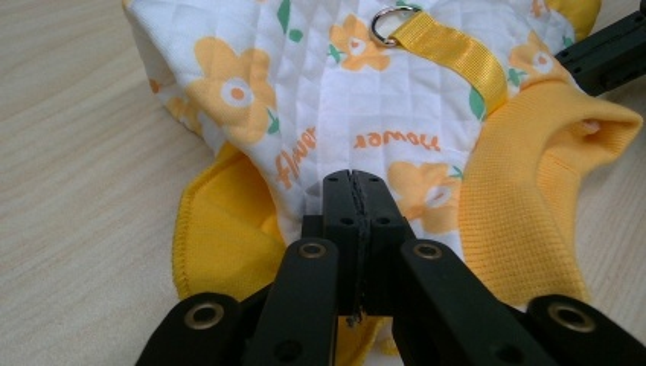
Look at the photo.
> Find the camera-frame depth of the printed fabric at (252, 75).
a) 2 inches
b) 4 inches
b) 4 inches
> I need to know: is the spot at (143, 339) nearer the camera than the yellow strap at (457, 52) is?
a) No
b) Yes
b) Yes
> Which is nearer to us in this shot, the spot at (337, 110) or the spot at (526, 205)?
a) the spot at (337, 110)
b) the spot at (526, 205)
b) the spot at (526, 205)
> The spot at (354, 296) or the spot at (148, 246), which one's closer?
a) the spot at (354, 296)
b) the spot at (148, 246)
a) the spot at (354, 296)
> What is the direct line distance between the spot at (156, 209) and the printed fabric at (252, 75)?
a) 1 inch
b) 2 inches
b) 2 inches
